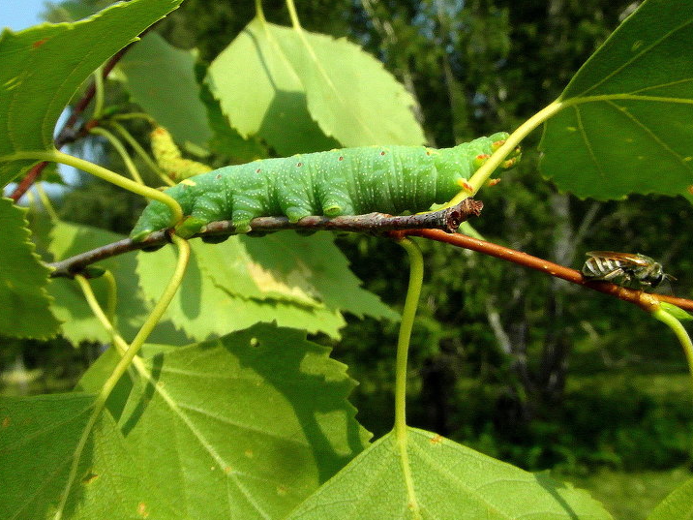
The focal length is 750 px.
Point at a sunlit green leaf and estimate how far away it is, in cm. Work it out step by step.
Position in the image: (239, 427)
Opposite edges: (127, 444), (352, 409)
Size in pixels = sqrt((352 - 127)^2 + (444 - 409)^2) = 228 px
Real size: about 3.2 cm
Distance = focal length * real size / size in pixels = 750 * 3.2 / 228 = 10.5 cm
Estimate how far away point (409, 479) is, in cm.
9.6
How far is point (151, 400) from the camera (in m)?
0.11
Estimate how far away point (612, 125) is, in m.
0.12
